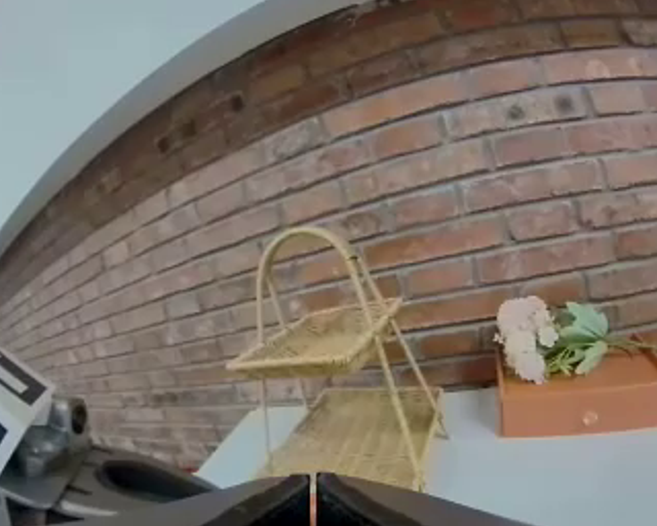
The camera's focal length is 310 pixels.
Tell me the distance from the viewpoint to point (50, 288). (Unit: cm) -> about 85.7 cm
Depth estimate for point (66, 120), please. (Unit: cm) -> about 51.6 cm
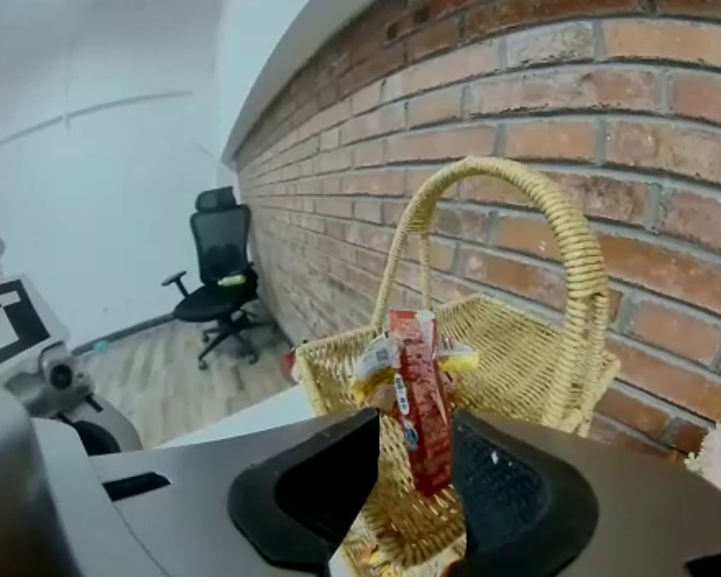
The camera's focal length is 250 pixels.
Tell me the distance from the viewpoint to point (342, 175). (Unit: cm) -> about 59.2 cm
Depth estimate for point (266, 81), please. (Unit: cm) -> about 64.2 cm
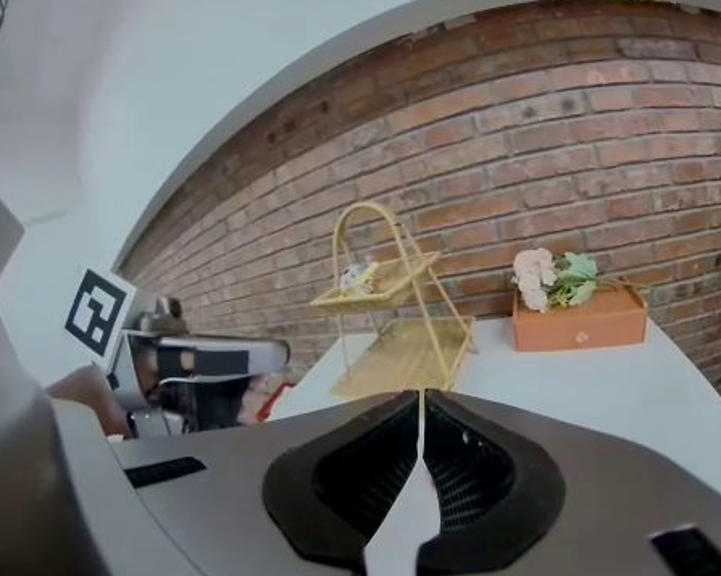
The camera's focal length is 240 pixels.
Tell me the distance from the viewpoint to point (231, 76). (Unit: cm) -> about 46.3 cm
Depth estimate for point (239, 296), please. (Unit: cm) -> about 97.9 cm
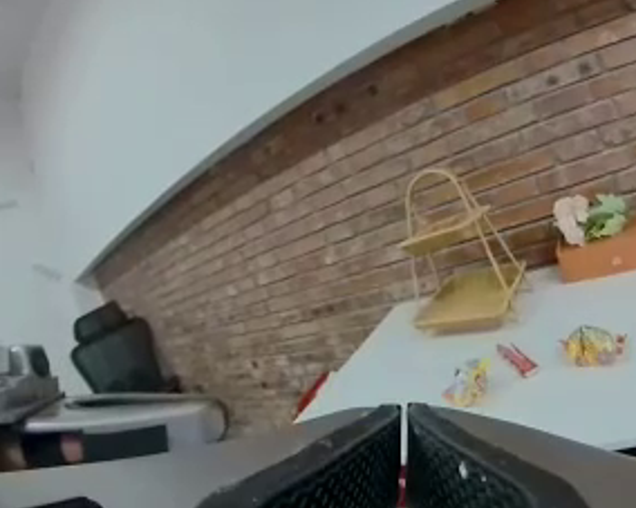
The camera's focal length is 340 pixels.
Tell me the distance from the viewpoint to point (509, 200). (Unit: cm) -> about 75.7 cm
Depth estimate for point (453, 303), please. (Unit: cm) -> about 77.4 cm
